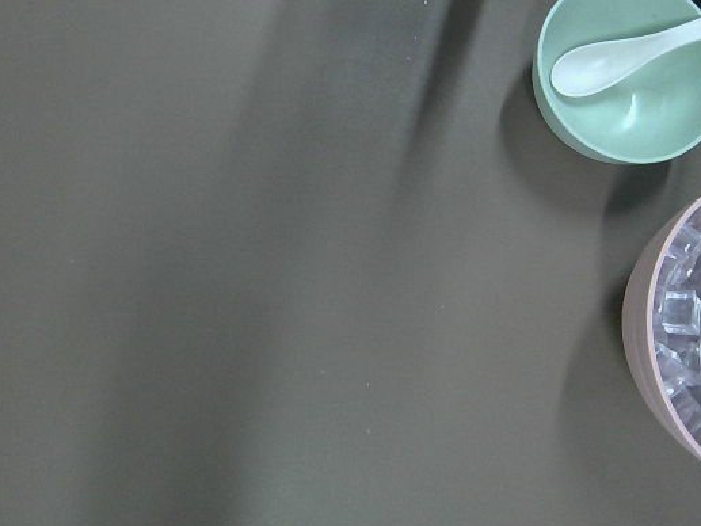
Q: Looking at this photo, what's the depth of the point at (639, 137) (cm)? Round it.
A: 45
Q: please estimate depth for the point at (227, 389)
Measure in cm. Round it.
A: 43
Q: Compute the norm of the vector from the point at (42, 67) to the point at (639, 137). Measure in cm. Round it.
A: 43
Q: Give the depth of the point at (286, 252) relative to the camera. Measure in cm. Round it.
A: 44
